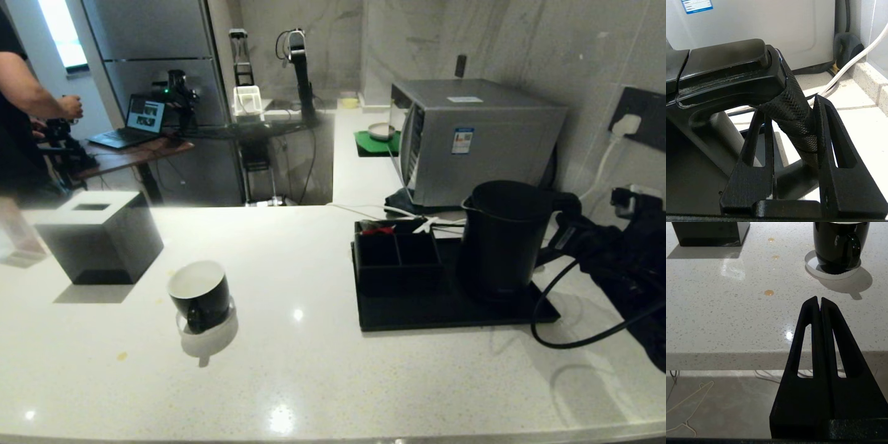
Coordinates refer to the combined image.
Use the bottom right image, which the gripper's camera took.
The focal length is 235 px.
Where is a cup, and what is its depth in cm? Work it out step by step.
Pixel: (841, 236)
Edge pixels: (813, 238), (866, 238)
Size in pixels = 866 − 813 = 53 px
Actual size ≈ 8.4 cm
Distance = focal length × actual size ÷ size in pixels = 235 × 8.4 ÷ 53 = 37.2 cm
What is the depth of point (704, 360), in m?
0.298
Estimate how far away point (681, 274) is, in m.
0.418
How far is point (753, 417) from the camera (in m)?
1.086
